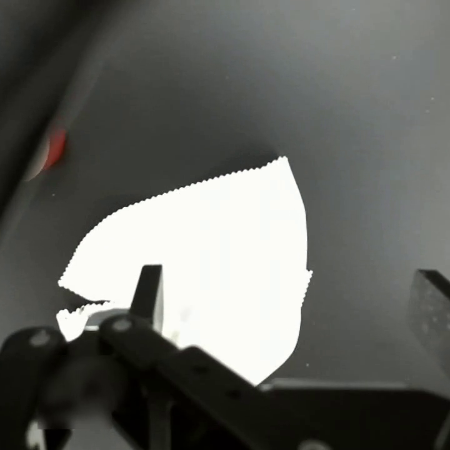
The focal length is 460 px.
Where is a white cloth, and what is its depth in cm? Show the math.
Pixel: (217, 229)
Edges: (93, 229), (309, 280)
Span in pixels = sqrt((309 - 93)**2 + (280 - 229)**2) = 222 px
True span ~ 12.8 cm
Distance from the camera = focal length * true span / span in pixels = 460 * 12.8 / 222 = 26.5 cm
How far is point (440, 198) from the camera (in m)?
0.245
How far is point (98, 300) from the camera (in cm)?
27.7
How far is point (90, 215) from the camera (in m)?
0.258
